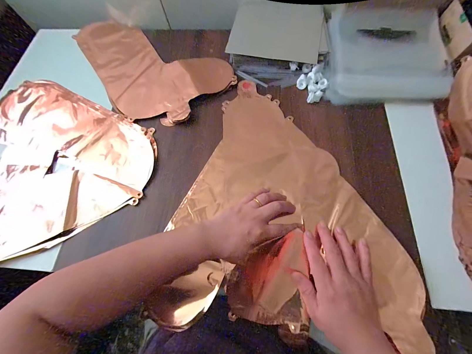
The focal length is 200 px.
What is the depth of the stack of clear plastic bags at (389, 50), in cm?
40.9
